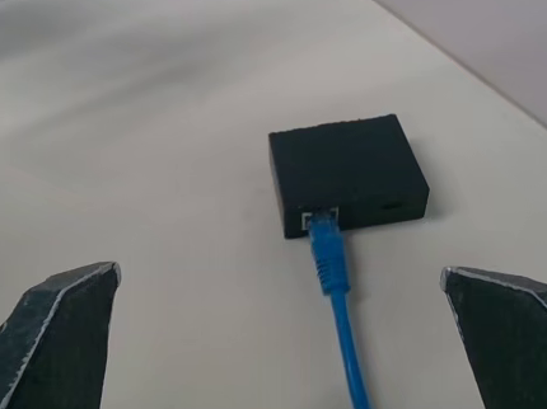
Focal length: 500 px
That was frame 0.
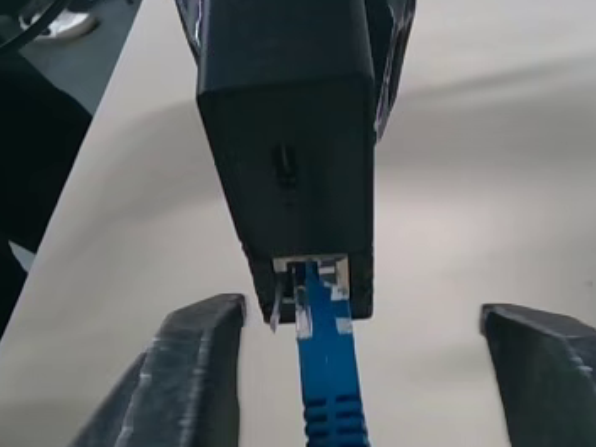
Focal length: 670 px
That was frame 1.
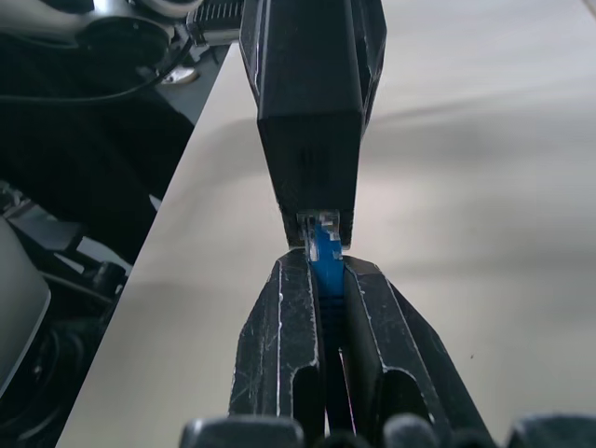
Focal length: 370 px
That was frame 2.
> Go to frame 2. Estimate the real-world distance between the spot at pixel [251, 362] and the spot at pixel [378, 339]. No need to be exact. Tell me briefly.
Looks like 2 cm.
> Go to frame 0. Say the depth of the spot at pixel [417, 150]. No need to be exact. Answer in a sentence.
It's roughly 22 cm from the lens.
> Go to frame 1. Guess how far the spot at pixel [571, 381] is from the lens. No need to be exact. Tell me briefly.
7 cm from the camera.
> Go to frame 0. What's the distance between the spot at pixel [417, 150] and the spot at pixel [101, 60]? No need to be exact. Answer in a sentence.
That's roughly 18 cm.
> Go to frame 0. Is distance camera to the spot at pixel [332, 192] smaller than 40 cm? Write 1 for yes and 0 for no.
1
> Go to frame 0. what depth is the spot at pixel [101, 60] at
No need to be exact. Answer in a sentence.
It's roughly 28 cm from the lens.
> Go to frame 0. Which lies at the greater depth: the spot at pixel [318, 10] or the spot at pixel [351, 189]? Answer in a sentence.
I think the spot at pixel [318, 10].
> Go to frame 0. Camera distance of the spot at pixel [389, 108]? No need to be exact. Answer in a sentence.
The spot at pixel [389, 108] sits about 24 cm away.
